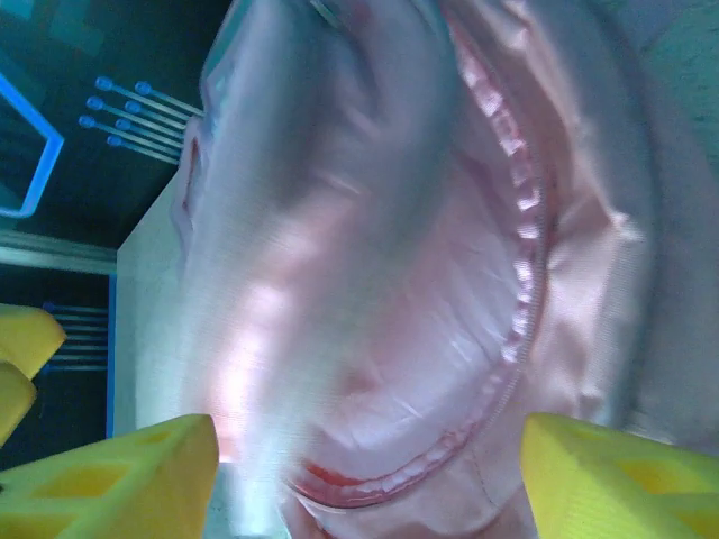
Query: How far from the camera would you say the spot at (43,432) is?
(A) 1.389 metres
(B) 1.959 metres
(C) 0.985 metres
(D) 0.698 metres
Result: D
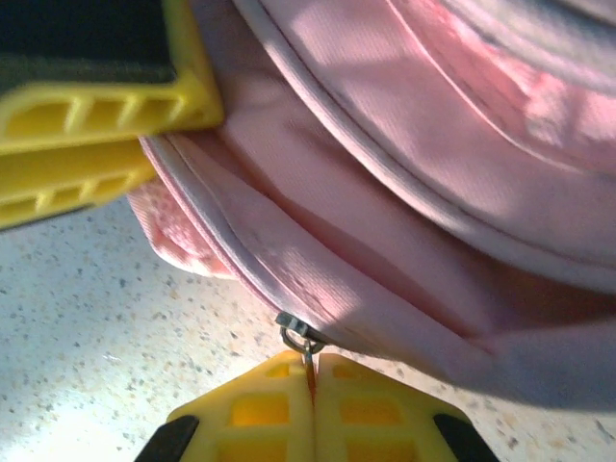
Query: How far from the camera would you say the spot at (271,167) is?
(A) 0.103 metres
(B) 0.156 metres
(C) 0.235 metres
Result: A
